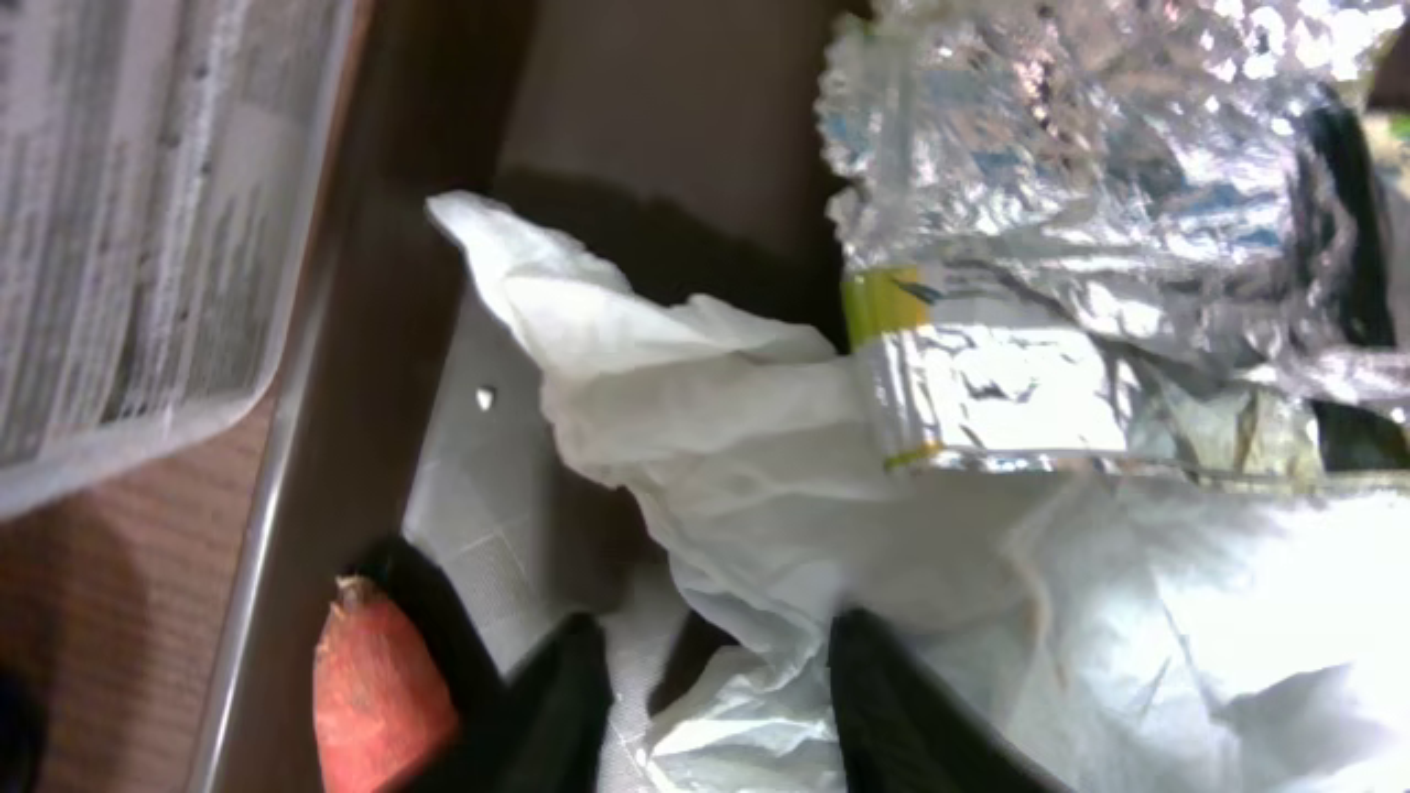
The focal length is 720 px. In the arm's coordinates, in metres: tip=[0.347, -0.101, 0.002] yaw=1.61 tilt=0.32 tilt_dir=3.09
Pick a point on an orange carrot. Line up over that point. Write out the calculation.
Orange carrot: pixel (384, 712)
Spot straight below the gripper: (703, 627)
Error right in the picture ~ -0.041 m
Error up in the picture ~ -0.006 m
Picture right, in the arm's axes = (cos(yaw), sin(yaw)) = (cos(1.61), sin(1.61)) = (-0.039, 0.999)
Picture up, in the arm's axes = (-sin(yaw), cos(yaw)) = (-0.999, -0.039)
Move = error right * picture right + error up * picture up = -0.041 * (-0.039, 0.999) + (-0.006) * (-0.999, -0.039) = (0.008, -0.041) m
New position = tip + move = (0.347, -0.101) + (0.008, -0.041) = (0.355, -0.142) m
Distance to move = sqrt(0.008**2 + (-0.041)**2) = 0.042 m
Lined up already (within 0.02 m)? 0.042 >= 0.02, so no
